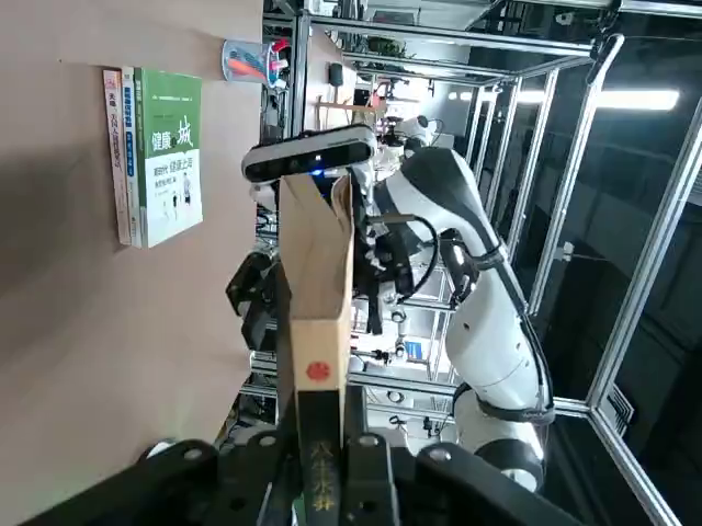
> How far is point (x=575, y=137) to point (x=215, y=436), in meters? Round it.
1.78 m
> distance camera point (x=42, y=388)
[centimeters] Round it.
49 cm
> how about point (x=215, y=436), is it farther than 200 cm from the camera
no
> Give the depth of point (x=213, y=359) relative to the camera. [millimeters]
1051 mm
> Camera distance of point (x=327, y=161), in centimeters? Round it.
35 cm
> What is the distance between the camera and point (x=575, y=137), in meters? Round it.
1.79 m
